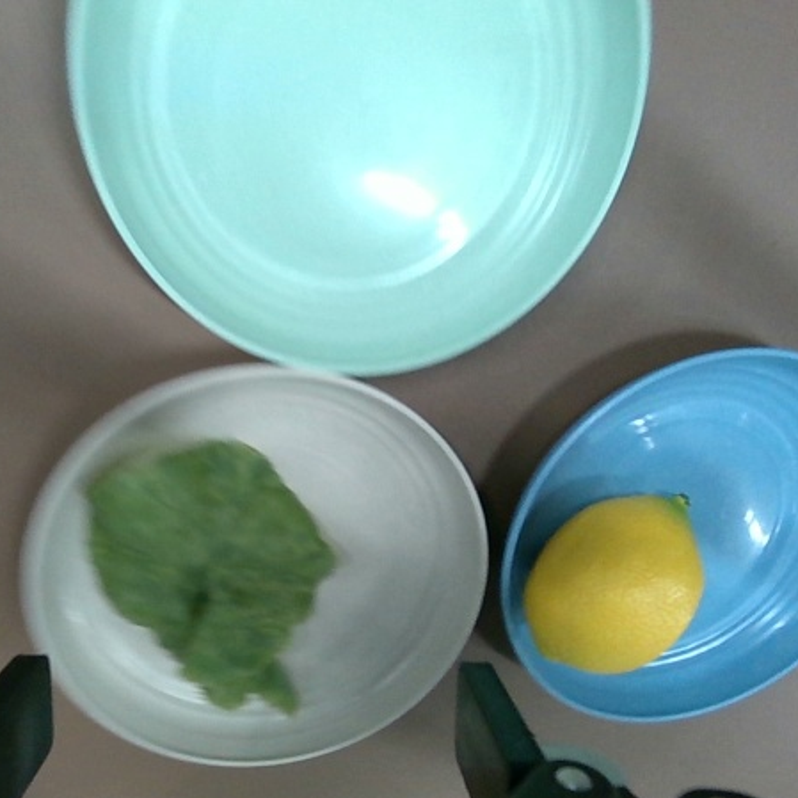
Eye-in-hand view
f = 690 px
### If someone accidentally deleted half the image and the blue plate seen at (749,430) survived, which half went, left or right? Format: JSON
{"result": "left"}

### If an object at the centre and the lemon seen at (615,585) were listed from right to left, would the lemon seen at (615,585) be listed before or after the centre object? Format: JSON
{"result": "before"}

